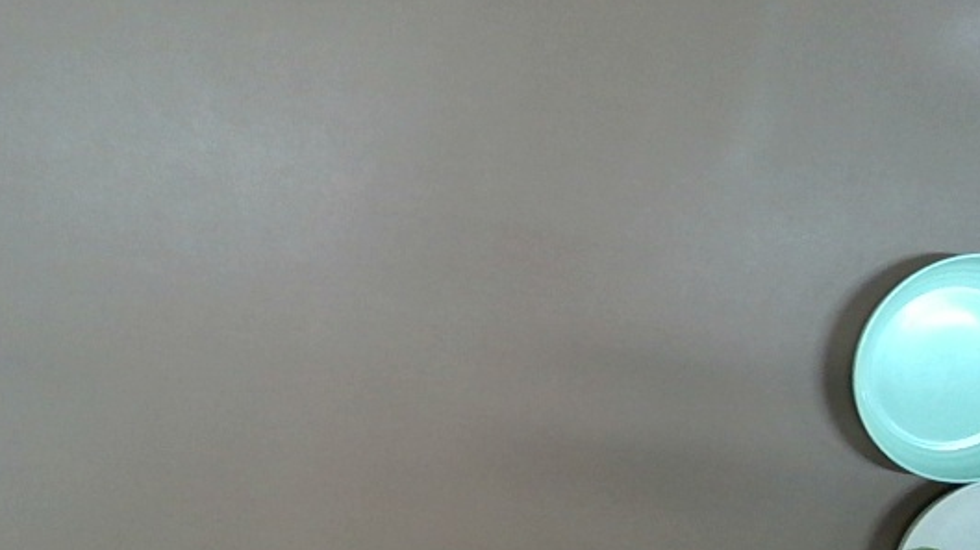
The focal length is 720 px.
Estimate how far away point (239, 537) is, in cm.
65.1
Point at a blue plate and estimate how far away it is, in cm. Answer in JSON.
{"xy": [936, 371], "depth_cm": 62.1}
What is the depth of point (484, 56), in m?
0.596
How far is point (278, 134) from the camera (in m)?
0.605
